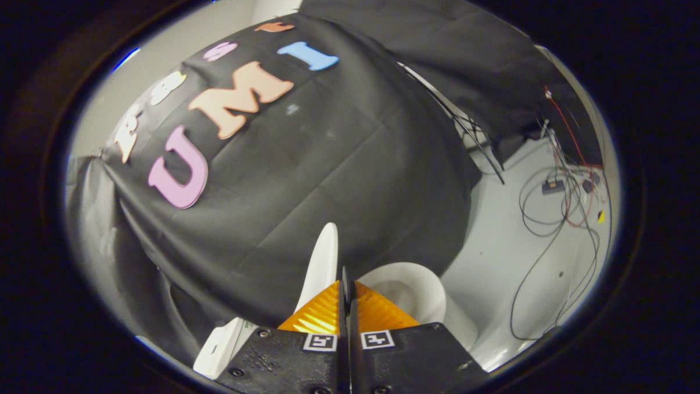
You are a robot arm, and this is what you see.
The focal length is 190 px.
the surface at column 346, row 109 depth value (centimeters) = 59.3
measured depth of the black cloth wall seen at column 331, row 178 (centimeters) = 57.5
